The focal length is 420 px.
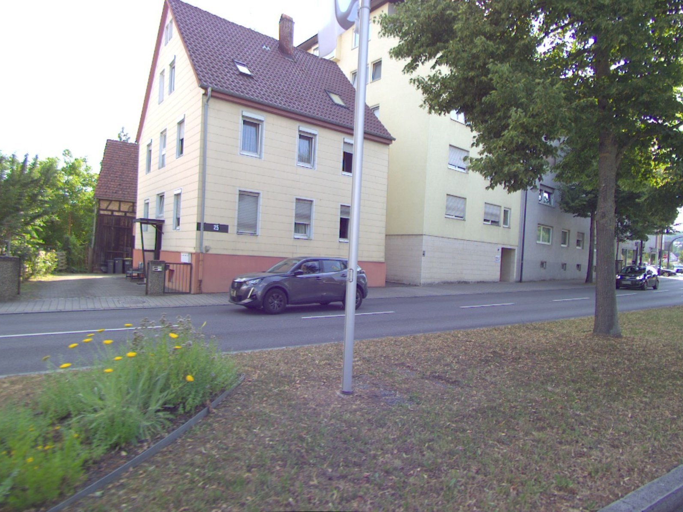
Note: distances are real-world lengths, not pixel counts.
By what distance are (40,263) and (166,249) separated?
252 inches

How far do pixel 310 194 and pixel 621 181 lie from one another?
1117 cm

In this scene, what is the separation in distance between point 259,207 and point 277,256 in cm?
198

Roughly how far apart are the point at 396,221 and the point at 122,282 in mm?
14257

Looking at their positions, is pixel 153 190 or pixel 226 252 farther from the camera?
pixel 153 190

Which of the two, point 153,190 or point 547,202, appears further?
point 547,202

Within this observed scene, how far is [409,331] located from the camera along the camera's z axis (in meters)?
7.77

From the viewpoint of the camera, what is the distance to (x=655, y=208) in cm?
724

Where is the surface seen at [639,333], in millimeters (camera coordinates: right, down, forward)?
(5219, 1306, 7694)

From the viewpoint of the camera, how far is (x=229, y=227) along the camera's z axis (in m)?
15.5

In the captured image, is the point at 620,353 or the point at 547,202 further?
the point at 547,202

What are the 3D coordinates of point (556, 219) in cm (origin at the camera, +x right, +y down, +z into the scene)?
(1654, -274, 3341)

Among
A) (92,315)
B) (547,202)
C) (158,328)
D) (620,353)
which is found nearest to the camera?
(620,353)

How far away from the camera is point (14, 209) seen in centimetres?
1506

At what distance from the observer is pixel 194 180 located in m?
14.7

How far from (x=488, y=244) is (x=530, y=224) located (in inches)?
217

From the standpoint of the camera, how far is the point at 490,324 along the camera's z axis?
8947mm

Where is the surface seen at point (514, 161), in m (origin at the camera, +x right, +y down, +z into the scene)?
(2.36, -1.24, 5.91)

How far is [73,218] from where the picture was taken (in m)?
33.2

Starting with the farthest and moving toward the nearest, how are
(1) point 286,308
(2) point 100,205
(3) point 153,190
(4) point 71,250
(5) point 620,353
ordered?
(2) point 100,205 > (4) point 71,250 > (3) point 153,190 > (1) point 286,308 > (5) point 620,353

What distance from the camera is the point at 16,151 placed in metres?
15.3

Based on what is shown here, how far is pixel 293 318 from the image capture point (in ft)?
32.8

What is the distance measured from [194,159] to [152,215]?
5.67 metres
